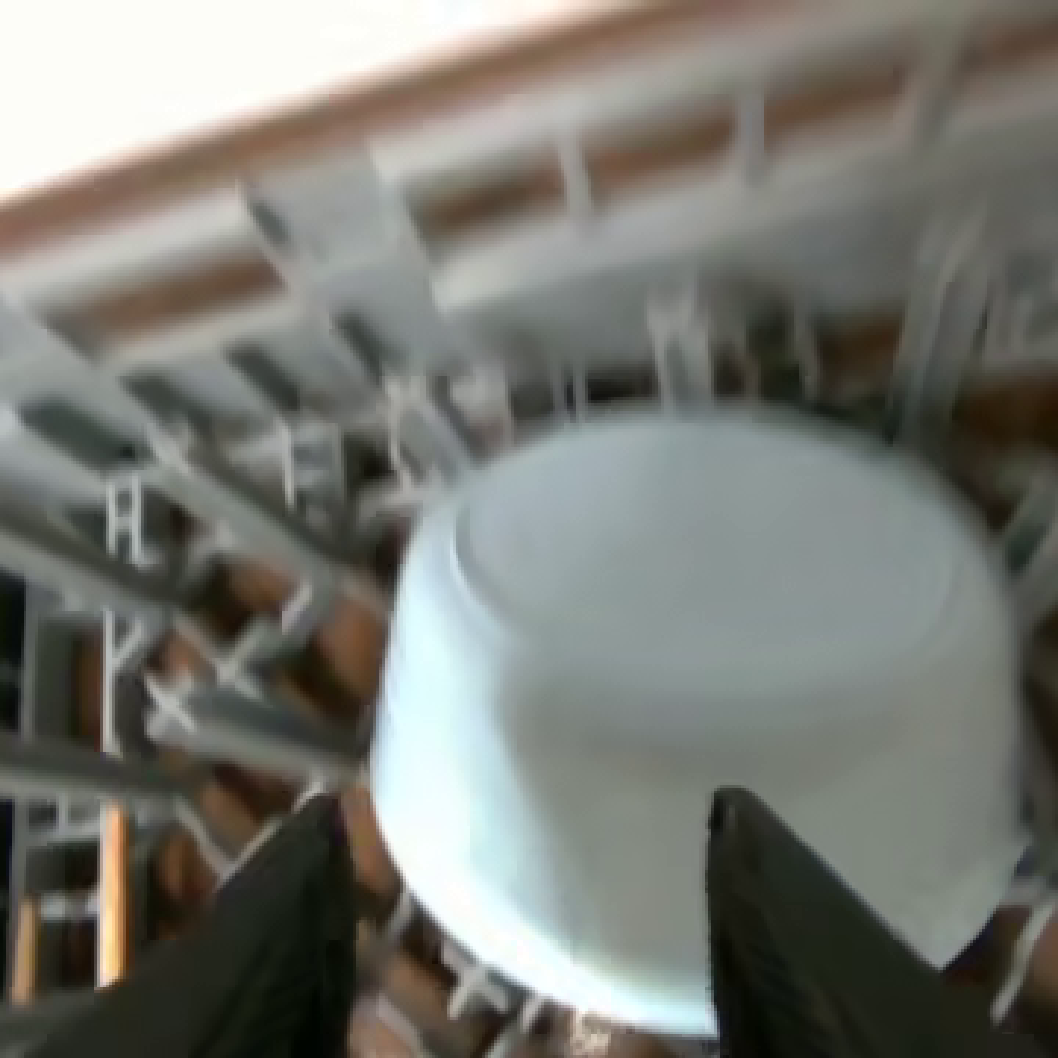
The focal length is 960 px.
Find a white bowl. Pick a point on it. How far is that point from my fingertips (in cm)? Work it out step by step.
Where the fingertips would meet: at (506, 874), depth ~ 9.5 cm
White bowl: at (703, 615), depth ~ 13.9 cm
Ahead = object depth - fingertip depth = 13.9 - 9.5 = 4.4 cm
Right of the fingertips ~ 2.9 cm
Down from the fingertips ~ -2.2 cm
Total distance = sqrt(ahead**2 + right**2 + down**2) = sqrt(4.4**2 + 2.9**2 + (-2.2)**2) = 5.7 cm
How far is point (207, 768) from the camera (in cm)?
26.3
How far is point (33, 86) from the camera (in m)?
0.339
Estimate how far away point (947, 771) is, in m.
0.133
